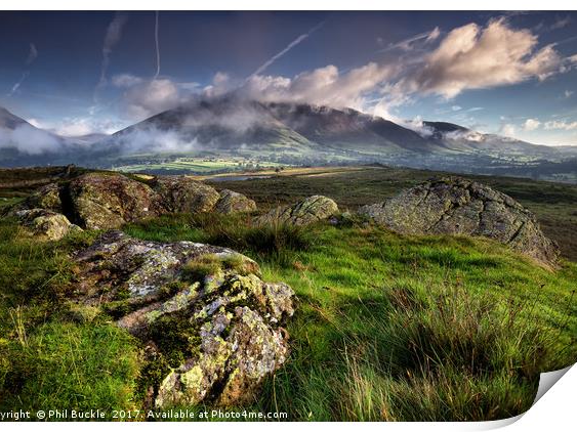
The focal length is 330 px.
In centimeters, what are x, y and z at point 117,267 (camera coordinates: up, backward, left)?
(-61, -378, 201)

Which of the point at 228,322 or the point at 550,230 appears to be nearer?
the point at 228,322

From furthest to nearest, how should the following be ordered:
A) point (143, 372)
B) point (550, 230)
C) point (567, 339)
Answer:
point (550, 230)
point (567, 339)
point (143, 372)

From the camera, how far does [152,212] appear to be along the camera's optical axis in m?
13.2

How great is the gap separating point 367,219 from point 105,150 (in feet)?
26.4

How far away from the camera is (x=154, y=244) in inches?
166

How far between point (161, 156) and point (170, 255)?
818cm

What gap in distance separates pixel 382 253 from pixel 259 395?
4979 mm

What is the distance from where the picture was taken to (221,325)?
3021mm

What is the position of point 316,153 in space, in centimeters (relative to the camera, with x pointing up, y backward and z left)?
(421, -2174, -184)

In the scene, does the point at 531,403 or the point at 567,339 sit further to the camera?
the point at 567,339

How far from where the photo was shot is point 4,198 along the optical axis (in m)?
14.8

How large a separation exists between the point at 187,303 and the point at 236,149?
13.2 m

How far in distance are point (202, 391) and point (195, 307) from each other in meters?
0.73

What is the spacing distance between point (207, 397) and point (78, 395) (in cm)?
101

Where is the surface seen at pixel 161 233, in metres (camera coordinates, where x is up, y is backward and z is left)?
(-0.44, -7.92, 3.12)

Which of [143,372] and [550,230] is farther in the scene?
[550,230]

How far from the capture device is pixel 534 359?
316 cm

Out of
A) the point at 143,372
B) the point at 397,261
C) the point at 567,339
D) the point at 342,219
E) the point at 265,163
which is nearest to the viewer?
the point at 143,372

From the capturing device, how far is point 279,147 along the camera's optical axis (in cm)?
2024

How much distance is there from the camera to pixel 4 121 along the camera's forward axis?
194 inches

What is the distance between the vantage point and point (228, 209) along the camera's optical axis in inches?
627

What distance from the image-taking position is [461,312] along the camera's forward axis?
3364mm
